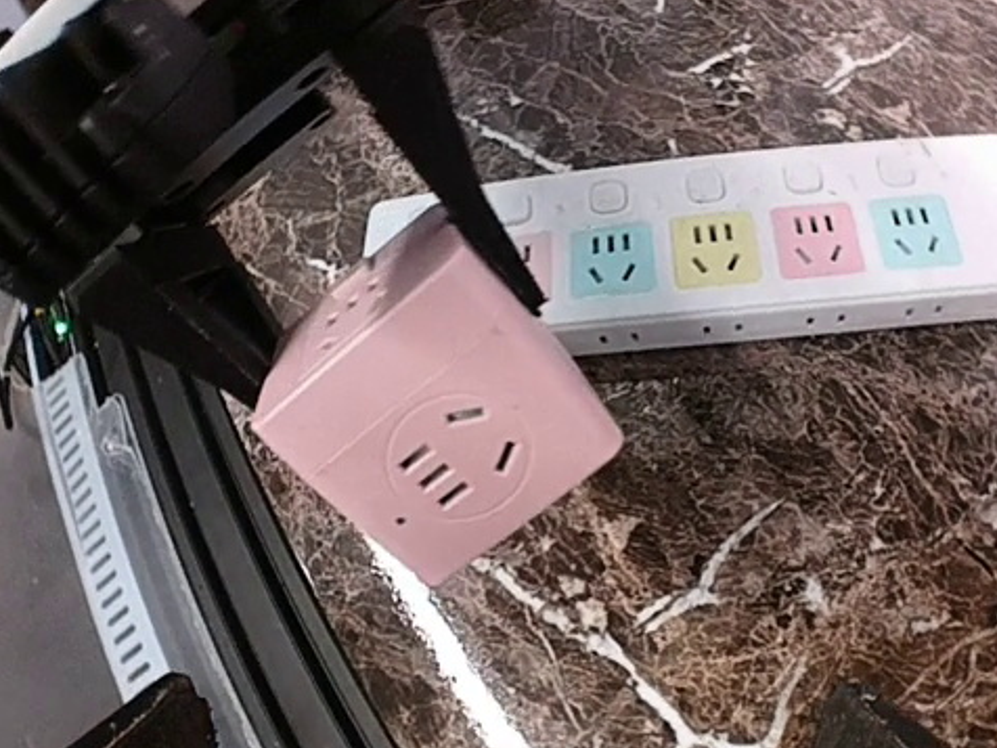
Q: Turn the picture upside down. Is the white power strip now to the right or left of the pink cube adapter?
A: left
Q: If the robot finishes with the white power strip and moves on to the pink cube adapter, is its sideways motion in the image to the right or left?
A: left
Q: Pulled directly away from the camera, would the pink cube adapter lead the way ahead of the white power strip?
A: no
